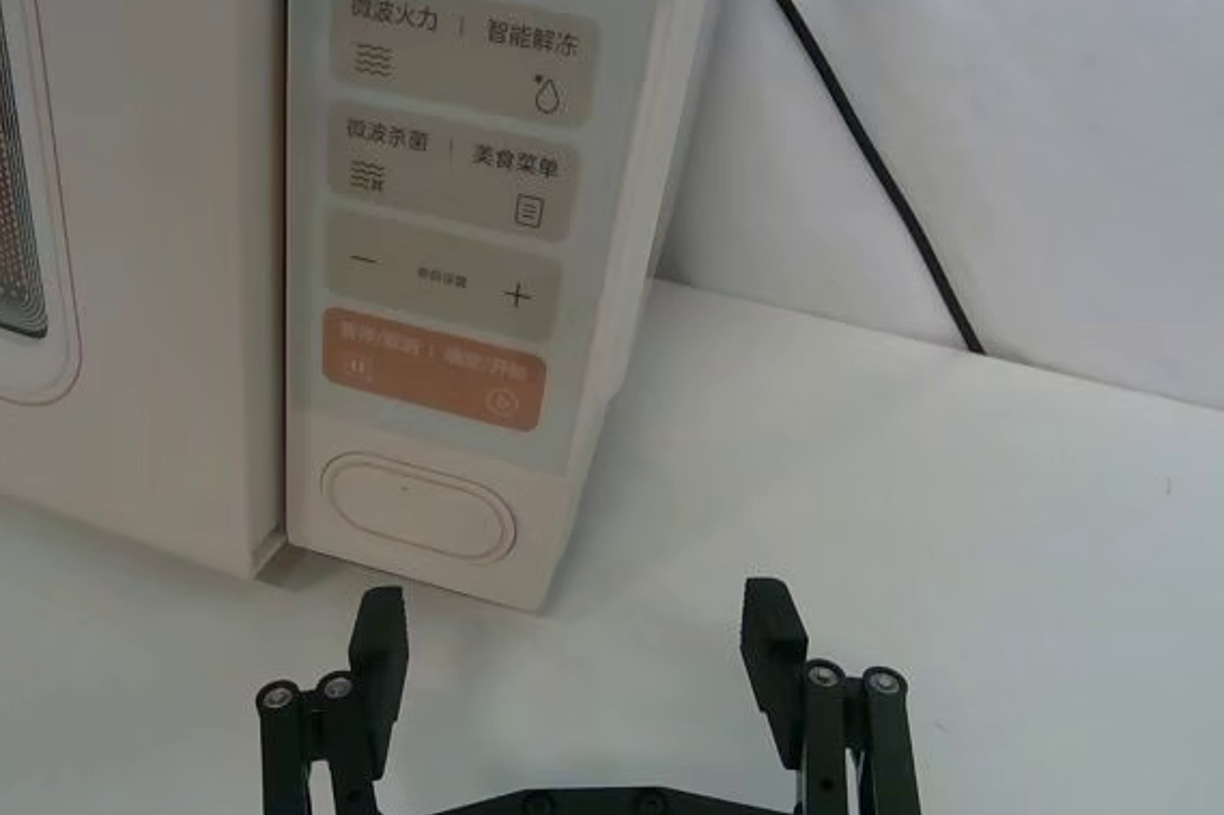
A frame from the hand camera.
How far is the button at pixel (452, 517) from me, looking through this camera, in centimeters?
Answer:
About 23.9 cm
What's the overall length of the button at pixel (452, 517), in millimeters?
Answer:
About 57 mm
